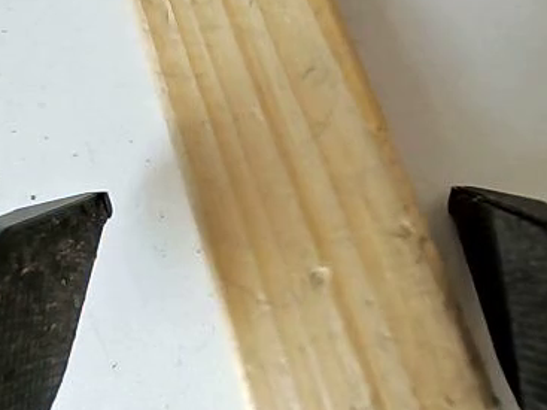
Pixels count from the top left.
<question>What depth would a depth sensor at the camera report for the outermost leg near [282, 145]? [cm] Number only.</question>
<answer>9</answer>
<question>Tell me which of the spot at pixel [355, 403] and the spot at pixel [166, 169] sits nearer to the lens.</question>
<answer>spot at pixel [355, 403]</answer>
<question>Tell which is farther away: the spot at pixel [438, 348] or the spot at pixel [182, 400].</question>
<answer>spot at pixel [182, 400]</answer>
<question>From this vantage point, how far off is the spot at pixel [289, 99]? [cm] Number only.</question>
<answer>9</answer>
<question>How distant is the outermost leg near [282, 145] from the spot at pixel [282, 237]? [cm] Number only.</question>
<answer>2</answer>
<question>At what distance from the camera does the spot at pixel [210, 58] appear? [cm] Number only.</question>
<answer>10</answer>
